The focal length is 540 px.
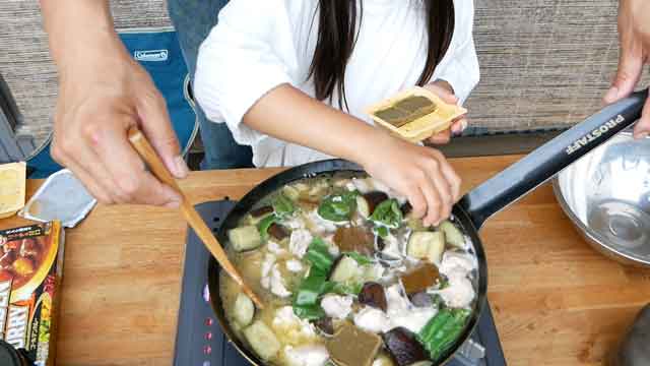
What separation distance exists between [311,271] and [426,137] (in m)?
0.29

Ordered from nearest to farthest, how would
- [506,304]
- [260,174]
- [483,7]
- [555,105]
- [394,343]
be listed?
[394,343]
[506,304]
[260,174]
[483,7]
[555,105]

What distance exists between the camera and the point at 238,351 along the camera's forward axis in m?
0.72

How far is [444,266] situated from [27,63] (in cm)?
178

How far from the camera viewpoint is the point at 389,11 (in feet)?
3.62

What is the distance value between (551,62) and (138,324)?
1.77 m

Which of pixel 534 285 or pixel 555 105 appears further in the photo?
pixel 555 105

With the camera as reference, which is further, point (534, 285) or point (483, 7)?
point (483, 7)

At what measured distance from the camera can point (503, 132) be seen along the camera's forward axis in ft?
7.42

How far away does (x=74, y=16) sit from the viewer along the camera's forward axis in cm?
70

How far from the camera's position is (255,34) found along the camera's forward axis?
0.94 meters

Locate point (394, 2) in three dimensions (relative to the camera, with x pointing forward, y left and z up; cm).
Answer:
(110, -14, 37)

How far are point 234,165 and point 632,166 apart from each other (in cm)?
97

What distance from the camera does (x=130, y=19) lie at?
6.17 feet

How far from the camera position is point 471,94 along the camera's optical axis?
2.08 meters

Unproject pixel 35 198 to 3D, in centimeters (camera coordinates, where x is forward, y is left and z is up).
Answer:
(103, 56, -3)

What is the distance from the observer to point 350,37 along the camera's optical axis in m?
1.05

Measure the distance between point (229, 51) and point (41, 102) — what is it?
1.46m

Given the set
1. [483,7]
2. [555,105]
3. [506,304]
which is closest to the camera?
[506,304]

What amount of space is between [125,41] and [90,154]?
1.41 metres

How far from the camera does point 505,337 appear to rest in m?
0.86

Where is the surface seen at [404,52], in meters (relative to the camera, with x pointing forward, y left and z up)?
(1.15, -0.17, 0.28)
